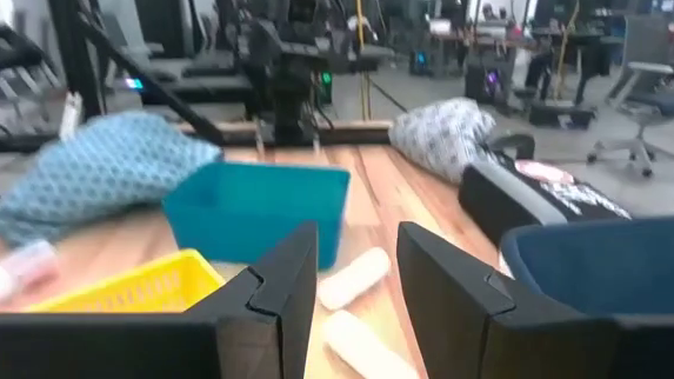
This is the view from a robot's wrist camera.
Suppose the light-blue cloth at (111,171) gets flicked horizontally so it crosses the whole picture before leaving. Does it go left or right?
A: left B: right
B: right
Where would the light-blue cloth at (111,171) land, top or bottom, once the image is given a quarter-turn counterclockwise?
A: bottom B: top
A: bottom
